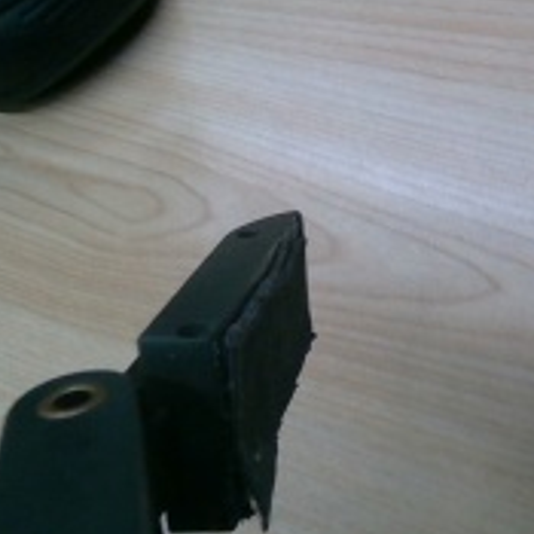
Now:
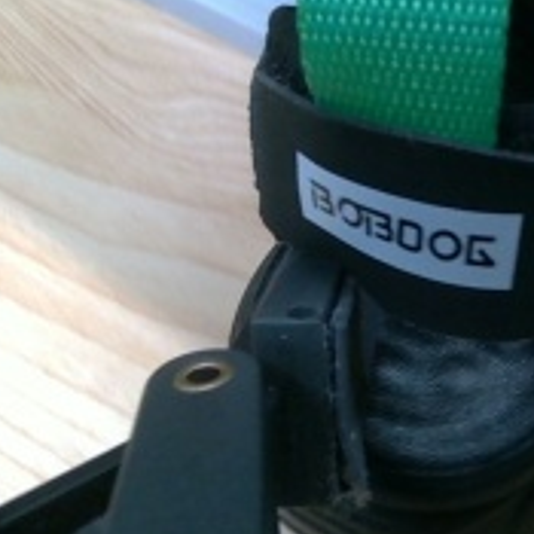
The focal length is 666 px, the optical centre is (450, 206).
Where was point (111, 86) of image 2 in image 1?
out of view
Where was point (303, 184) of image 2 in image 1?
out of view
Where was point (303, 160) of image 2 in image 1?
out of view
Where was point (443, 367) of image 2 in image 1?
out of view
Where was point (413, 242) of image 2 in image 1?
out of view
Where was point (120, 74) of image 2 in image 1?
out of view
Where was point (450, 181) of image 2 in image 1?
out of view
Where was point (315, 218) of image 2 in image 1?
out of view
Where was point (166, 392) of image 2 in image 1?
on the gripper
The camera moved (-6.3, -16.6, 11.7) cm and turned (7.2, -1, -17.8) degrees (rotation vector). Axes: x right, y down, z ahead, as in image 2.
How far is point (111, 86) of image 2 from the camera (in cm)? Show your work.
Same point in image 1: out of view, so can't triangulate
Depth ≈ 20.1 cm
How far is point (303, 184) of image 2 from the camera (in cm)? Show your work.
Same point in image 1: out of view, so can't triangulate
Depth ≈ 8.0 cm
